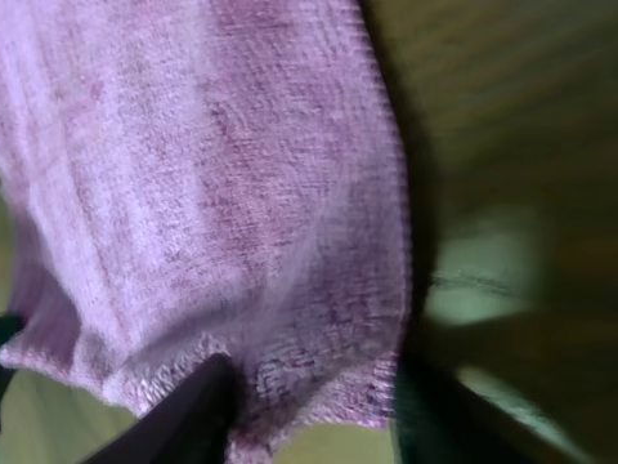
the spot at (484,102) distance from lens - 7.1 cm
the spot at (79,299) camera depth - 23.7 cm
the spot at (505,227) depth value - 7.3 cm
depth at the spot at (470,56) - 7.1 cm
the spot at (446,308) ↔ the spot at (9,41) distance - 26.4 cm
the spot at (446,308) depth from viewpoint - 8.4 cm
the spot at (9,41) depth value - 22.4 cm
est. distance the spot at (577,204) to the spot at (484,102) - 2.2 cm
